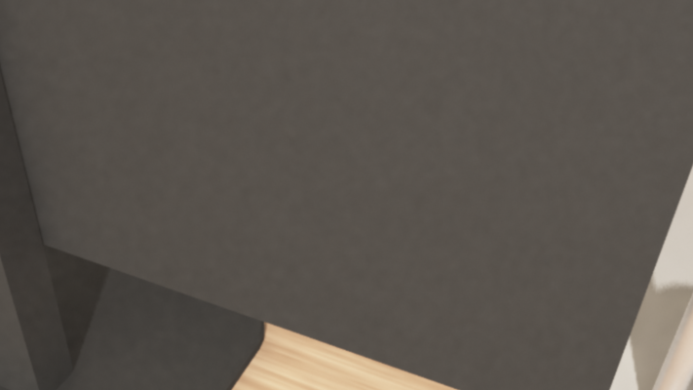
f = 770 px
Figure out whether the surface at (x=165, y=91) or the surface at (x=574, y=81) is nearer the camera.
The surface at (x=574, y=81).

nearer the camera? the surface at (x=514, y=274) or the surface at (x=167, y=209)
The surface at (x=514, y=274).

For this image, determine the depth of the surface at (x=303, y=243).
Around 308 millimeters.

